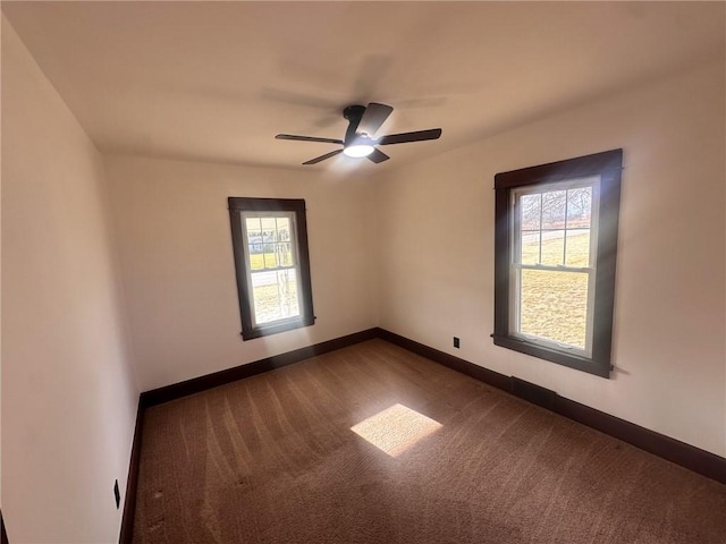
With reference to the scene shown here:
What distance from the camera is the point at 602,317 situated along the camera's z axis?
232cm

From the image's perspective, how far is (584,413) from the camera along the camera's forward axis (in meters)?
2.50

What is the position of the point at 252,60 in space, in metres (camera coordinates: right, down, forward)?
(-0.53, -1.02, 1.51)

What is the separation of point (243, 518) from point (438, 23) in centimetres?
276

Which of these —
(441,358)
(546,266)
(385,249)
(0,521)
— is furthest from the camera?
(385,249)

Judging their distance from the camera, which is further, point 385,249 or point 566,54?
point 385,249

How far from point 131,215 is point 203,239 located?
0.64m

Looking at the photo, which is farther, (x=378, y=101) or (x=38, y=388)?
(x=378, y=101)

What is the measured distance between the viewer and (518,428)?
2.51 metres

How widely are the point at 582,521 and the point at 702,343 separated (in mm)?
1304

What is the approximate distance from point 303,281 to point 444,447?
2425 millimetres

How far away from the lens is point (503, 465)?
2.15 meters

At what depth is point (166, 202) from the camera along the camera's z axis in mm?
3078

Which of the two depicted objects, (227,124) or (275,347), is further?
(275,347)

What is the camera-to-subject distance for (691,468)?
2010 millimetres

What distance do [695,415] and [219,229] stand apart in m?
4.14

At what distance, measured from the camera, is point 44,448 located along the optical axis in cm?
101

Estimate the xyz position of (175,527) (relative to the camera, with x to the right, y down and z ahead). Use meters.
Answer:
(-1.09, 1.48, 1.81)

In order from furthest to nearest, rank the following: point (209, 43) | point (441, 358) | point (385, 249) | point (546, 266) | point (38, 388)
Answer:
1. point (385, 249)
2. point (441, 358)
3. point (546, 266)
4. point (209, 43)
5. point (38, 388)

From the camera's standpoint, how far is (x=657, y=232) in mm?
2029

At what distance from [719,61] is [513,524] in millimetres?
2793

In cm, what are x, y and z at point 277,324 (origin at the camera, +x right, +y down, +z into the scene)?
(-105, 64, 383)

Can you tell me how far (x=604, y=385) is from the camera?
7.80 ft
